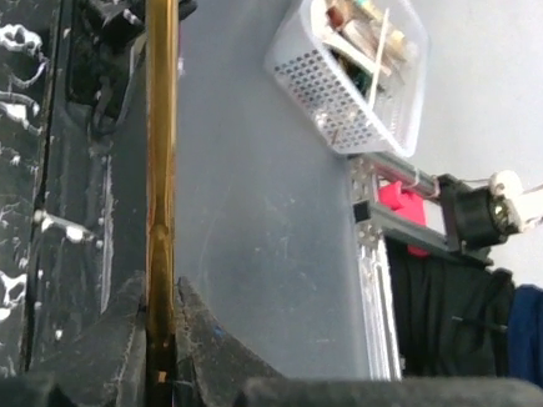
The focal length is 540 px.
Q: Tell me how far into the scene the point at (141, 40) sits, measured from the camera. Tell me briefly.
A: In this image, the depth of the point at (141, 40) is roughly 549 millimeters.
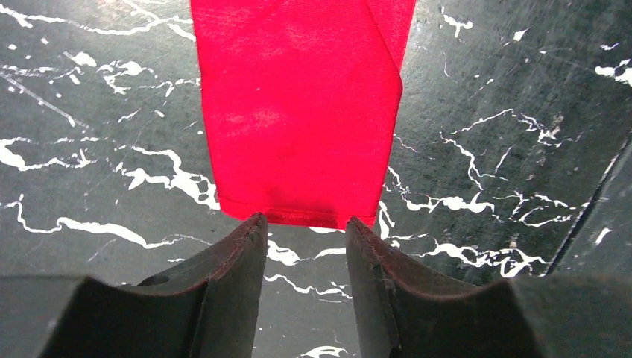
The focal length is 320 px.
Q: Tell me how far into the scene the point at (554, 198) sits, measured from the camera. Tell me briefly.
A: In this image, the depth of the point at (554, 198) is roughly 205 millimeters.
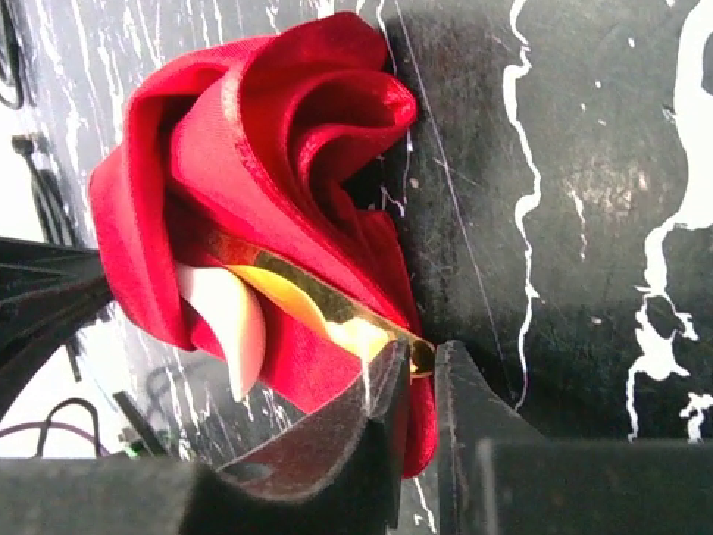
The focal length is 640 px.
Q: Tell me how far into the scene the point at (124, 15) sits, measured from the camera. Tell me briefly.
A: In this image, the depth of the point at (124, 15) is roughly 295 millimeters.
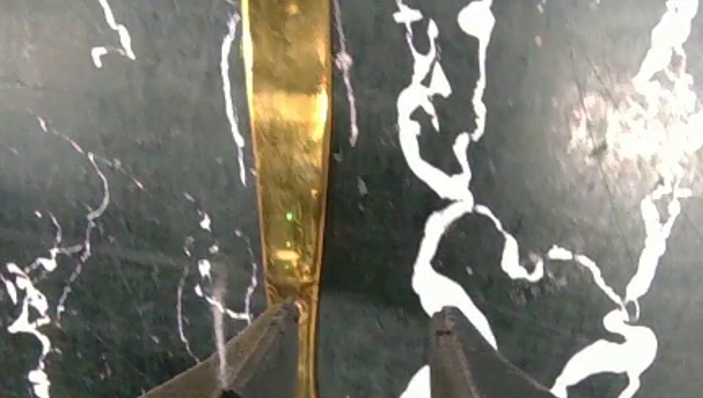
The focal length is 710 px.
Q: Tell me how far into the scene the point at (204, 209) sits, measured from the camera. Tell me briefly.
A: In this image, the depth of the point at (204, 209) is roughly 181 millimeters.
